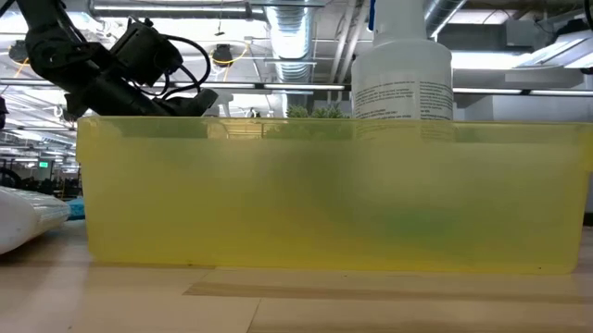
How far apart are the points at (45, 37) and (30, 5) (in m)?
0.057
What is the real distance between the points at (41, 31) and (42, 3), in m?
0.046
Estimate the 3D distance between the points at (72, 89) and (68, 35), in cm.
6.8
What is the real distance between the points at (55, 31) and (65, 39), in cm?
1.5
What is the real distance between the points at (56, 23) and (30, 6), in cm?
4.2
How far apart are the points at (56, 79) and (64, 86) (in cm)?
2.2
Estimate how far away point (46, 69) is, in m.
0.374
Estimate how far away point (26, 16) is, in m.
0.383
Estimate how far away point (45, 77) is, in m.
0.373
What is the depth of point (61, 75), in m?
0.376
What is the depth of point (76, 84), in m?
0.397
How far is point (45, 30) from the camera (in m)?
0.375
